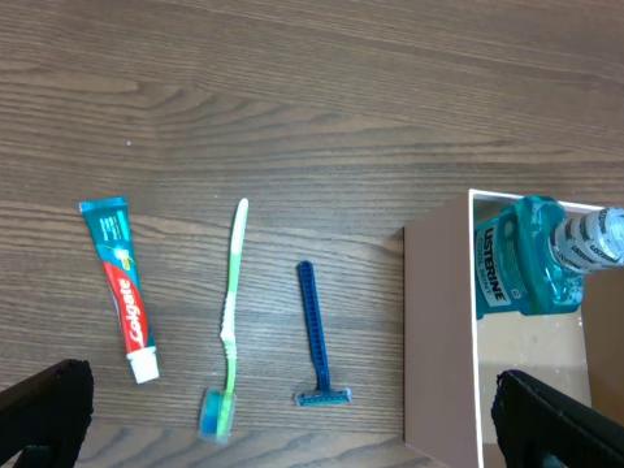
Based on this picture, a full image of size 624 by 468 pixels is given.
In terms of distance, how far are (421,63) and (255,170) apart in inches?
8.48

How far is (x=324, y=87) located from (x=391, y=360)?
0.845ft

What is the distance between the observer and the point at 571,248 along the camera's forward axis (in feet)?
0.77

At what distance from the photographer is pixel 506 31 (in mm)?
479

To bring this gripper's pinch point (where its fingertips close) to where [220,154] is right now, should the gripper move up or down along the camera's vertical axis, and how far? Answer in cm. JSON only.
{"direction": "up", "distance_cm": 10.4}

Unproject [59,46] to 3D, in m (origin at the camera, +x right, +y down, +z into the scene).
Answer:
(-0.220, -0.164, 0.354)

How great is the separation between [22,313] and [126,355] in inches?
3.39

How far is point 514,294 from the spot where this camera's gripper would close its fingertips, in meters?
0.23

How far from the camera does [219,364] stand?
323mm

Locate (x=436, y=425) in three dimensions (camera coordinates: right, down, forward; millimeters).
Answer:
(87, 134, 298)

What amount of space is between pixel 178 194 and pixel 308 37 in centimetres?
20.6

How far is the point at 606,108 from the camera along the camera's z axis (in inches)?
19.16

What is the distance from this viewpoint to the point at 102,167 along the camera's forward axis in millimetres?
338

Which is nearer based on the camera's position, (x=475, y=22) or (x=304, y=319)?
(x=304, y=319)

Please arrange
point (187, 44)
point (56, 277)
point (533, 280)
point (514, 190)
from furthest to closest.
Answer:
1. point (514, 190)
2. point (187, 44)
3. point (56, 277)
4. point (533, 280)

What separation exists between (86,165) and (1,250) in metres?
0.09

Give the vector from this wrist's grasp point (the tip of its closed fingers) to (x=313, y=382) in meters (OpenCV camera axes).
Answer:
(0.007, 0.085, 0.242)

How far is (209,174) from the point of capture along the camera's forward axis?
0.36 meters

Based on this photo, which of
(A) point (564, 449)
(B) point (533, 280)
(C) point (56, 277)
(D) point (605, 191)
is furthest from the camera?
(D) point (605, 191)

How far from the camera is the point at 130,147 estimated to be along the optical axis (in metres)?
0.35

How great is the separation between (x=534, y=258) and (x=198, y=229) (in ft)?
0.80

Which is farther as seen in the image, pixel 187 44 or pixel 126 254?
pixel 187 44

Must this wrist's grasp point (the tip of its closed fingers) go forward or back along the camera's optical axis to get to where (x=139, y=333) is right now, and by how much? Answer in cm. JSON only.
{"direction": "forward", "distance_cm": 20.1}

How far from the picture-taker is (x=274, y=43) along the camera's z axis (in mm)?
406

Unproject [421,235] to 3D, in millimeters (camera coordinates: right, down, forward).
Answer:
(90, 2, 353)

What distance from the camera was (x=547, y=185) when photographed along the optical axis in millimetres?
441

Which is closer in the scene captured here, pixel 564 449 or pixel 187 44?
pixel 564 449
